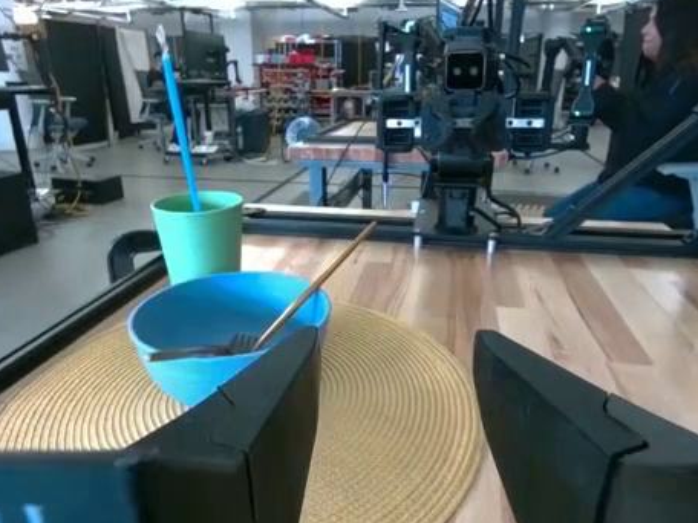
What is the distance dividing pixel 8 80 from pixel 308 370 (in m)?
4.719

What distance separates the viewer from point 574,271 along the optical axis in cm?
65.9

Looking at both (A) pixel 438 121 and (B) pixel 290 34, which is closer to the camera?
(A) pixel 438 121

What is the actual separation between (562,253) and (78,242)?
134.08 inches

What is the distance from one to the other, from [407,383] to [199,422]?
0.367 m

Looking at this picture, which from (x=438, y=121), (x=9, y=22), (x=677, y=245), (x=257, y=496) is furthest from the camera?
(x=9, y=22)

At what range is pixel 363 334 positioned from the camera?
1.627 feet

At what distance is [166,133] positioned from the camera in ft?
19.117

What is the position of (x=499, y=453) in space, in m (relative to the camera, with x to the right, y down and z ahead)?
(0.028, 0.036, 0.091)

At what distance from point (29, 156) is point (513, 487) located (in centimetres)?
502.9

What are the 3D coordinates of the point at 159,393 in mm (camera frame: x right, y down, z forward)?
(-153, 108, 404)

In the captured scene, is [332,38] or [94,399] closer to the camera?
[94,399]

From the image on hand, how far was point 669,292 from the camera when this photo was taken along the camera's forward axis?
59.2 centimetres

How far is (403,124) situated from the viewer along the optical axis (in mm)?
575

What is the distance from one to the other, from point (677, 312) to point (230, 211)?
0.496 meters

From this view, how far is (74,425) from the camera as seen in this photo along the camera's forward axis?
365 millimetres

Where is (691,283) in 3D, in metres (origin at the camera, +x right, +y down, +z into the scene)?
(0.438, 0.028, 0.617)

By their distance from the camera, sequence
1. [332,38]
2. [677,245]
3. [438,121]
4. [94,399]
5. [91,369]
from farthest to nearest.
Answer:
1. [332,38]
2. [677,245]
3. [438,121]
4. [91,369]
5. [94,399]

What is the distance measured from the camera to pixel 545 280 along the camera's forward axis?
0.631 m

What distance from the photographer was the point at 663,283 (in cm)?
61.8

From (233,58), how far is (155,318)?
17.696 feet

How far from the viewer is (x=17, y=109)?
378.2cm

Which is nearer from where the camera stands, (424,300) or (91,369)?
(91,369)
